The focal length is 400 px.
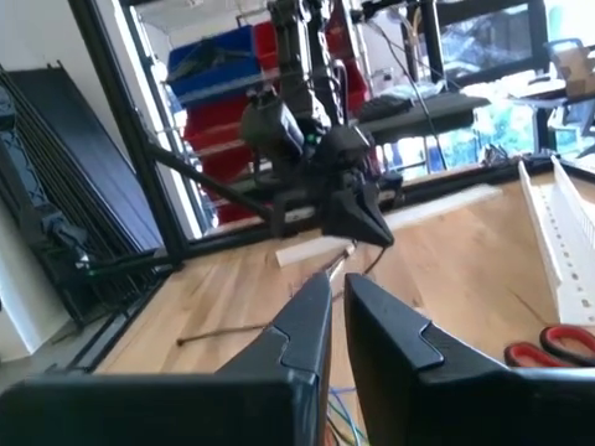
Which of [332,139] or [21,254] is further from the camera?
[21,254]

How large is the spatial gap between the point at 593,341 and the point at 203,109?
226.8 centimetres

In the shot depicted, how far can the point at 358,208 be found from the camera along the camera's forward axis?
1.457 ft

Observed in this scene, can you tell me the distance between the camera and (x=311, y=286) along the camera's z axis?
0.094 metres

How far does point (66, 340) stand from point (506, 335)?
273.5 cm

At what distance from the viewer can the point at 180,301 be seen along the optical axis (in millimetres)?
618

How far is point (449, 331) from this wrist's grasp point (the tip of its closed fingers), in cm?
31.5

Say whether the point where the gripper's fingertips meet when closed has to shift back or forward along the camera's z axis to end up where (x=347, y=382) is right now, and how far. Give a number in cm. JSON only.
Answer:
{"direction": "forward", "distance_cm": 24.5}

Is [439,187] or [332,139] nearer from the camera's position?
[332,139]

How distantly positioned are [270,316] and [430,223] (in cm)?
30.2

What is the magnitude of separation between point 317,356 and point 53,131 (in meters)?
3.007

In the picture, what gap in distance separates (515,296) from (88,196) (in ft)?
9.158

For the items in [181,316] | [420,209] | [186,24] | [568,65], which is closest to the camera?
[181,316]

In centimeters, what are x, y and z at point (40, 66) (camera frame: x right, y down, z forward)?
(-174.4, -106.4, 273.3)

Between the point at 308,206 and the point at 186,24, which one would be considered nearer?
the point at 308,206

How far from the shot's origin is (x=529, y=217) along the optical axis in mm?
560

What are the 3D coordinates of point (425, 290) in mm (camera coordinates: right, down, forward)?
(147, 77, 457)

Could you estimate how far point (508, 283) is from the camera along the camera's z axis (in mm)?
426

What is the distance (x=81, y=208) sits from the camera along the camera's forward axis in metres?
2.711

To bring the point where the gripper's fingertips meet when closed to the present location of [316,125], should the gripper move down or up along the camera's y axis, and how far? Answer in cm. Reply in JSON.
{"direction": "up", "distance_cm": 14.4}

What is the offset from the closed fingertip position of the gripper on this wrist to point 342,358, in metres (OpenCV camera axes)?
(0.032, 0.112, 0.277)

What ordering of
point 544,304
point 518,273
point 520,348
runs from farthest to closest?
point 518,273, point 544,304, point 520,348

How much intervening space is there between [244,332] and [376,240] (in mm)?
192

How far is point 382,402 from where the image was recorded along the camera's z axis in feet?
0.240

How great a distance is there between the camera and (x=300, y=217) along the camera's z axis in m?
0.445

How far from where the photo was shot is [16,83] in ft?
8.055

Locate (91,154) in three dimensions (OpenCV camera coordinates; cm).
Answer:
(-142.1, -47.4, 278.1)
